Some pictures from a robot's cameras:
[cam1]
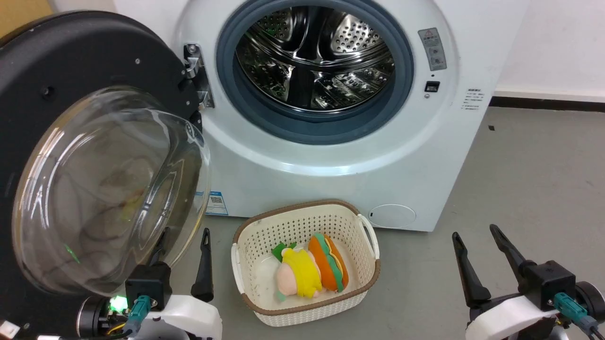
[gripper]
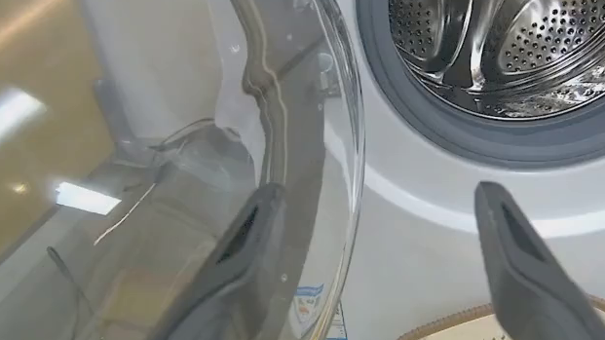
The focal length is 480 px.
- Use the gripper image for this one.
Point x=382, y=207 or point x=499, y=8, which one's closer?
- Point x=382, y=207
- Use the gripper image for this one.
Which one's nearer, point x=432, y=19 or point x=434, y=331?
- Point x=434, y=331
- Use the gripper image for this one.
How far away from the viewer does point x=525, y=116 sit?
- 474 mm
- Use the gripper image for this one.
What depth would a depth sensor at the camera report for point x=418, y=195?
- 521 mm
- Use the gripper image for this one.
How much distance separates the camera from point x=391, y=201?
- 515 mm
